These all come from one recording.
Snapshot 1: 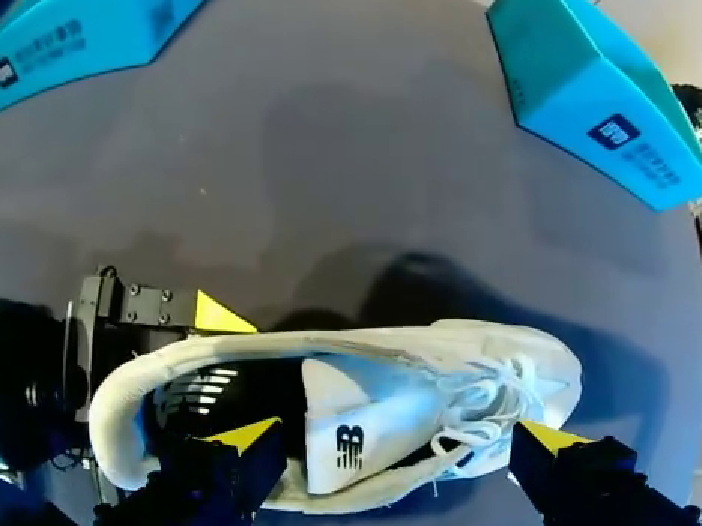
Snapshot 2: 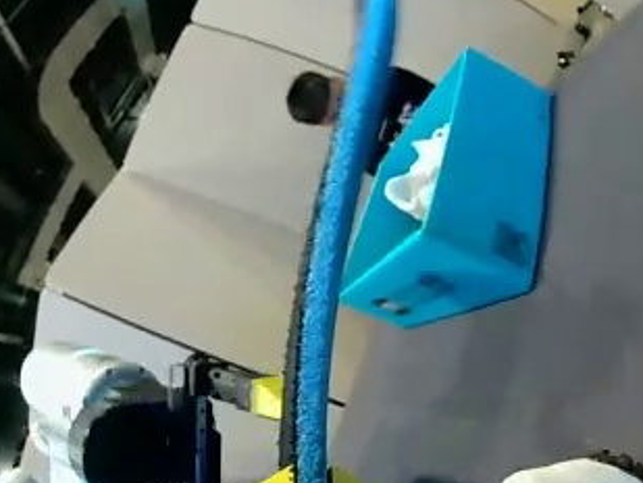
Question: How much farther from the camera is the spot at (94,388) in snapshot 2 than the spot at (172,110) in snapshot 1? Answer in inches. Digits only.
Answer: 3.5

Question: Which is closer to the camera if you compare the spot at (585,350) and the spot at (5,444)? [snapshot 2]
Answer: spot at (585,350)

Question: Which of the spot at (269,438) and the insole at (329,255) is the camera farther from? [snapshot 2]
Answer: spot at (269,438)

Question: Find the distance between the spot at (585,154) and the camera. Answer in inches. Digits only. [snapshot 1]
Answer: 12.1

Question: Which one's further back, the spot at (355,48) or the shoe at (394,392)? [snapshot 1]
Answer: spot at (355,48)

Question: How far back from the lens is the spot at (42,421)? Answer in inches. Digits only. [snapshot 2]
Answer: 13.8

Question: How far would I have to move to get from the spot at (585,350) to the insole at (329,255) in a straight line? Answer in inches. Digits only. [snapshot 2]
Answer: 12.8

